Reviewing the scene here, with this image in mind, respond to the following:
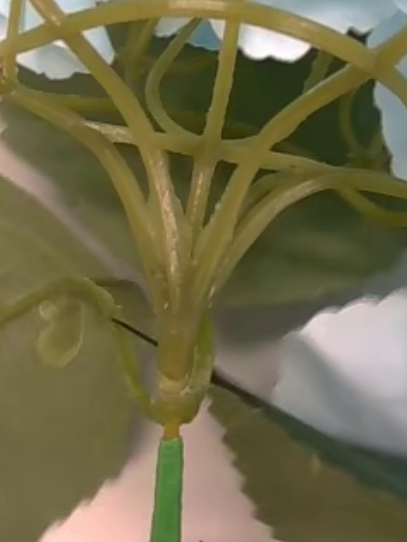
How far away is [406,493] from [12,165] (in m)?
0.10

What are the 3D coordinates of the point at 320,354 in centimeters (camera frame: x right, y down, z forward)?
(2.3, 1.7, 13.9)

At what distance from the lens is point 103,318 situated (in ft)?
0.45

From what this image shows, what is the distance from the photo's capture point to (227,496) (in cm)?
14.0

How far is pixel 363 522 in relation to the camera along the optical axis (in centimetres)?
14.2

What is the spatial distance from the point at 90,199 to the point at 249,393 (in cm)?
5.1

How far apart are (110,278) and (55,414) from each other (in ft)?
0.10

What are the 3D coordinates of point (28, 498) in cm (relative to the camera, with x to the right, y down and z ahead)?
(-3.6, 4.6, 13.7)

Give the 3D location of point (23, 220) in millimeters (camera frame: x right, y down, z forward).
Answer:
(-37, -10, 134)

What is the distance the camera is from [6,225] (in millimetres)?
134

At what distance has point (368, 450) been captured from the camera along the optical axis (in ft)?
0.46

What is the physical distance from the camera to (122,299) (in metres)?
0.14

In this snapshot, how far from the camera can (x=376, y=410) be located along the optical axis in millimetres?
140

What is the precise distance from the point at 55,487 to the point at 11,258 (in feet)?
0.16

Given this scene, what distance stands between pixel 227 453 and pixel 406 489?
0.123 ft

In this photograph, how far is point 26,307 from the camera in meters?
0.14

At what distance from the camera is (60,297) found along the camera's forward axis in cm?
13.5
